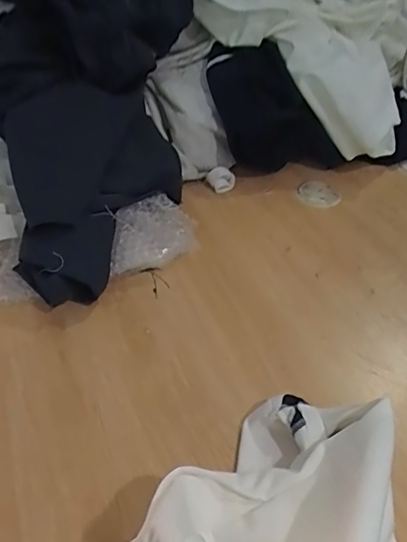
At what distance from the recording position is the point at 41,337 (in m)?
0.514

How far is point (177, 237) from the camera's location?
1.940ft

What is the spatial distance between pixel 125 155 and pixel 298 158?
27.2cm

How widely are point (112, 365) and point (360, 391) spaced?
0.804 feet

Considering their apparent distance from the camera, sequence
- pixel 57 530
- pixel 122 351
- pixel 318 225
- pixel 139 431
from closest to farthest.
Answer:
pixel 57 530, pixel 139 431, pixel 122 351, pixel 318 225

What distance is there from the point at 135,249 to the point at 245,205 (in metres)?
0.198

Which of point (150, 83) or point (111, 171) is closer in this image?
point (111, 171)

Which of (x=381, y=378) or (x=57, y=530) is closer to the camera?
(x=57, y=530)

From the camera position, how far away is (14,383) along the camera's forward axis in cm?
47.6

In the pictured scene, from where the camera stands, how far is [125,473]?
0.406 metres

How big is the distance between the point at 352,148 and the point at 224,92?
0.672 ft

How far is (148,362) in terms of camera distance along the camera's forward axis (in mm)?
486

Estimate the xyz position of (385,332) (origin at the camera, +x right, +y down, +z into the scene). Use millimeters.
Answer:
(201, 68, 518)

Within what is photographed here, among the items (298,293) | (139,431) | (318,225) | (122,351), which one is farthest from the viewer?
(318,225)

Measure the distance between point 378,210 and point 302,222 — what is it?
11.7cm

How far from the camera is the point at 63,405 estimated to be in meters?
0.456

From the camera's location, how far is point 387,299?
1.825 feet

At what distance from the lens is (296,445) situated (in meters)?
0.403

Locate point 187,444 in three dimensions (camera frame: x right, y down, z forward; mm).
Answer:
(-14, 155, 429)

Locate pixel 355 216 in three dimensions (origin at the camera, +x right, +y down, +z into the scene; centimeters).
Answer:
(21.5, -7.7, 67.0)

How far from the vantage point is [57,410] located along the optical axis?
17.86 inches

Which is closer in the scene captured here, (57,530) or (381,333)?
(57,530)

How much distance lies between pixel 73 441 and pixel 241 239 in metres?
0.317
